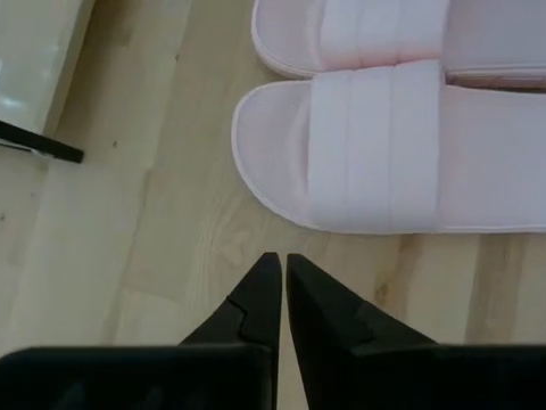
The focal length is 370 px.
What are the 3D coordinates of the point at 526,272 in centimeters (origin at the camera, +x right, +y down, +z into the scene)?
(15.7, 4.2, 23.6)

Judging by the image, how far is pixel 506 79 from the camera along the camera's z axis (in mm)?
232

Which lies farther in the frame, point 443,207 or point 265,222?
point 265,222

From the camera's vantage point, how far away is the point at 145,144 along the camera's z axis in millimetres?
284

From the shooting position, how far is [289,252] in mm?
258

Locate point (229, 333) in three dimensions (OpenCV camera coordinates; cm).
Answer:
(-0.7, 2.1, 6.1)

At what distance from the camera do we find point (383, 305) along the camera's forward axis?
24.5 centimetres

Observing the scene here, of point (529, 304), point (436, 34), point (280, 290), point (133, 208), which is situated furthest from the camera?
point (133, 208)

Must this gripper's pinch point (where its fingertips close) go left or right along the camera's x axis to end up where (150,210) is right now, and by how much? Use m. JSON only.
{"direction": "left", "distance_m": 0.097}

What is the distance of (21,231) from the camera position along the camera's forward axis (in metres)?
0.290

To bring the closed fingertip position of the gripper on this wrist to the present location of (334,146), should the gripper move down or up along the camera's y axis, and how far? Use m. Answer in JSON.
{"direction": "up", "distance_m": 0.053}

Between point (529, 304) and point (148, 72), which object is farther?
point (148, 72)

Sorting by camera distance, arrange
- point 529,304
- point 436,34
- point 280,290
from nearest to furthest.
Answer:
point 280,290, point 436,34, point 529,304

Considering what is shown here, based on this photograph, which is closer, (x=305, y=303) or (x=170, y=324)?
(x=305, y=303)

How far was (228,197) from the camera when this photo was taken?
26.9 cm

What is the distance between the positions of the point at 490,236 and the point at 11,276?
357mm

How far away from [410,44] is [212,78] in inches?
5.66

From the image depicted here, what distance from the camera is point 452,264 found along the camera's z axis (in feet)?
0.795

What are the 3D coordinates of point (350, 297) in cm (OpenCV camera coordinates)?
(1.6, 1.9, 7.7)

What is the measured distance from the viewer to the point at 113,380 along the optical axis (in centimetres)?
3.4

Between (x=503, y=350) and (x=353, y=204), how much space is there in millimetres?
175

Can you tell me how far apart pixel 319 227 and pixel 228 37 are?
0.546 ft

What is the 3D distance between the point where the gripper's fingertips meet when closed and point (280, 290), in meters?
0.029

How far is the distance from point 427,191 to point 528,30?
129 mm

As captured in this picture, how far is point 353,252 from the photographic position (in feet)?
0.826

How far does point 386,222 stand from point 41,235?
0.263 m

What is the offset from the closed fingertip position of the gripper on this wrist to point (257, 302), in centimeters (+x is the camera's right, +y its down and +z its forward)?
(-0.7, -0.1, -3.6)
